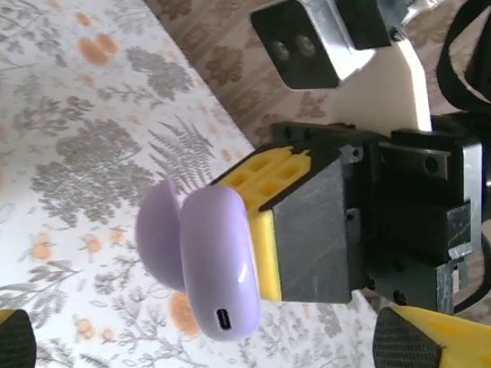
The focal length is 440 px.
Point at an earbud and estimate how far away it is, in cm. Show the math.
Location: (195, 247)
Opposite edges: (189, 196), (205, 334)
Size in pixels = sqrt((205 - 189)^2 + (334 - 196)^2) = 139 px
Physical size: about 4.0 cm
Distance = focal length * physical size / size in pixels = 440 * 4.0 / 139 = 12.7 cm
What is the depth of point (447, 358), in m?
0.07
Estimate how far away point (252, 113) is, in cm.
73.9
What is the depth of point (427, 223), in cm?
15.7
